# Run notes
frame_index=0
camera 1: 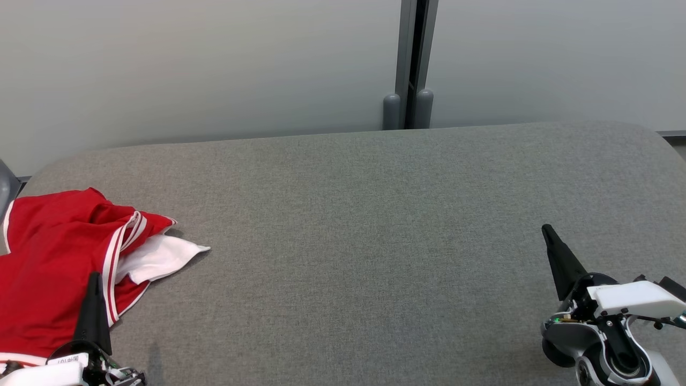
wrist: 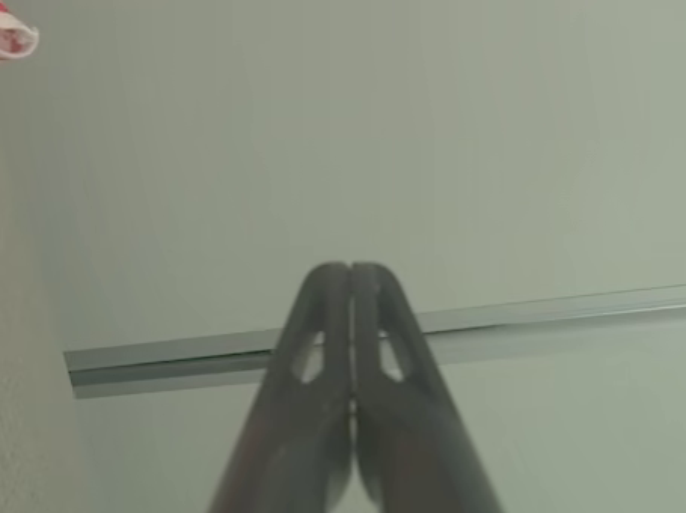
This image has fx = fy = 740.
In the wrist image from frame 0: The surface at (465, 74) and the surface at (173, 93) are 11 in apart.
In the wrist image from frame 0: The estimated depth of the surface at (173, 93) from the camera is 27 in.
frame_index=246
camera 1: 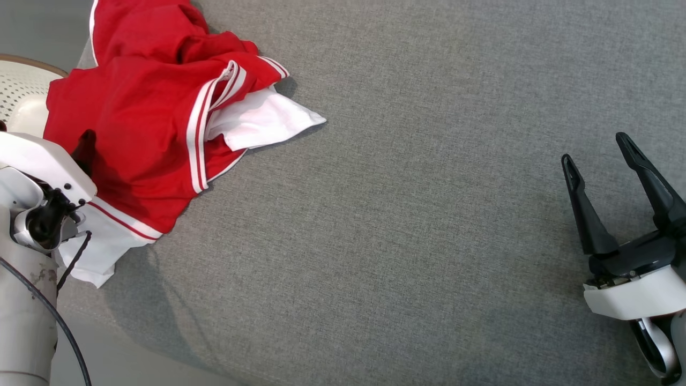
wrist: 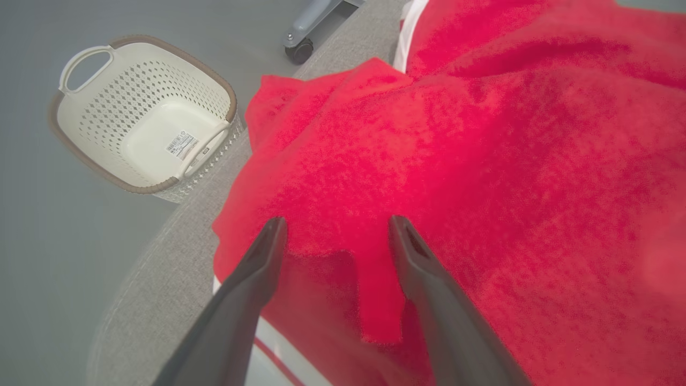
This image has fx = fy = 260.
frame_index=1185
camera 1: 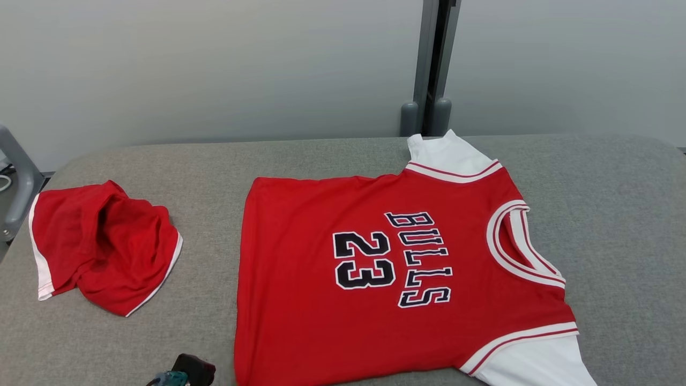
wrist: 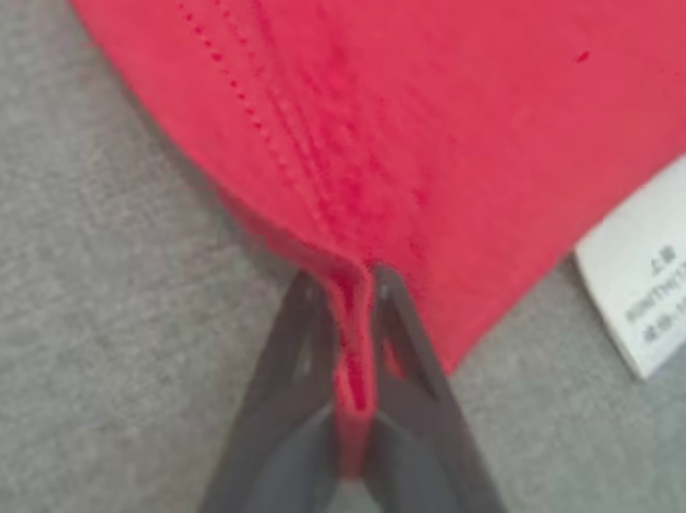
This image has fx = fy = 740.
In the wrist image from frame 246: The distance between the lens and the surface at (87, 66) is 19 in.
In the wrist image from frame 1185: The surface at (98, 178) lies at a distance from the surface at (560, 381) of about 3 in.
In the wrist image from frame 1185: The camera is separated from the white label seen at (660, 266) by 5 in.
